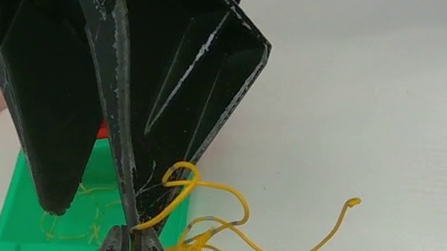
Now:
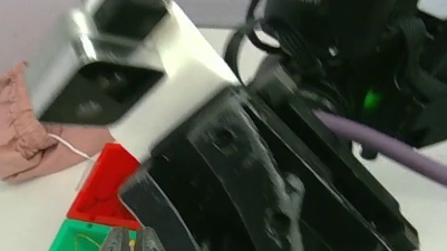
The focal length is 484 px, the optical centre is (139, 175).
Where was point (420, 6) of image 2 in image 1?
out of view
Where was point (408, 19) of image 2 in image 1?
out of view
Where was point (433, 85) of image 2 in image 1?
out of view
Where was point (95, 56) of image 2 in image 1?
moved
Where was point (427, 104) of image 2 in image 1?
out of view
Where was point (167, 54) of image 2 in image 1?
out of view
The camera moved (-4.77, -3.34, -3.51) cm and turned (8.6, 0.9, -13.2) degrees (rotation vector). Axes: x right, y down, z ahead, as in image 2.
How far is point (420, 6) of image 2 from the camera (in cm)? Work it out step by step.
Match in image 1: out of view, so can't triangulate
Depth by eye ≈ 26.0 cm
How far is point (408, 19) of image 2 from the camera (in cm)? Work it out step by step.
Match in image 1: out of view, so can't triangulate
Depth by eye ≈ 22.7 cm
